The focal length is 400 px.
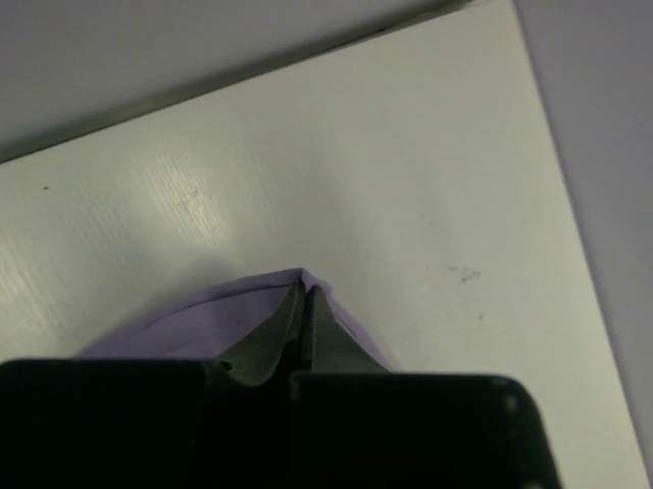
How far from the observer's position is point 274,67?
0.332 m

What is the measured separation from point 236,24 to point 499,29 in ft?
1.000

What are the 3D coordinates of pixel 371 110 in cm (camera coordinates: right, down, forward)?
(4.3, -12.5, 36.5)

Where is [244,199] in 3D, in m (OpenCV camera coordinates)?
(-0.064, -0.038, 0.319)

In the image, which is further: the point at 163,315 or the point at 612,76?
the point at 612,76

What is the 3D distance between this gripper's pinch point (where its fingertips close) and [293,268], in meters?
0.189

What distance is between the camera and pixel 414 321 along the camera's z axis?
1.281 feet

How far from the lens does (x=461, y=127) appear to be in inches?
16.07

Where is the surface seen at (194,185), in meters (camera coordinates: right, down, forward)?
(-0.099, -0.047, 0.303)

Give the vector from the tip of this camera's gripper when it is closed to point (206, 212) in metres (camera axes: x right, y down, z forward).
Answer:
(-0.085, -0.044, 0.158)

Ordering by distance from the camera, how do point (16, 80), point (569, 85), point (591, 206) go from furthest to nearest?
point (591, 206), point (569, 85), point (16, 80)

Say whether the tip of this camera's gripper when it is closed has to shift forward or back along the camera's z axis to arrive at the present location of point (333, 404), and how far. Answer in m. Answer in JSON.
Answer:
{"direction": "back", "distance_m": 0.117}

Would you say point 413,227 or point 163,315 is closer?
point 163,315

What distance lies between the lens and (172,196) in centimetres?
29.7

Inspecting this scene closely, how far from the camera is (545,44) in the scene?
418 mm

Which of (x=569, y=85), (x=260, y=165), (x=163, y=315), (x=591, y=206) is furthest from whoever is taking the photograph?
(x=591, y=206)

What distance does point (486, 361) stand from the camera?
431 mm

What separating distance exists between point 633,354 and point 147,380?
628 mm

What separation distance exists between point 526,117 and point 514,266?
6.61 inches

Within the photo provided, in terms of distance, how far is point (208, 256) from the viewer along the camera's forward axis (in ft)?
1.013

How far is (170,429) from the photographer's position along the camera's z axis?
0.031m

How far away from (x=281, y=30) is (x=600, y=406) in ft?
1.918

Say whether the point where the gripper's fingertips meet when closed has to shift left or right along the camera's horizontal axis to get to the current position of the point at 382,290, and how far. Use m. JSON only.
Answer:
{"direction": "right", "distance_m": 0.059}

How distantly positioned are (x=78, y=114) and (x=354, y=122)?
214 millimetres

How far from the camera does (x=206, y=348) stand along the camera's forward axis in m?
0.300

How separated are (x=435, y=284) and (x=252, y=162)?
214 mm

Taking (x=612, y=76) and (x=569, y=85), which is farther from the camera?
(x=569, y=85)
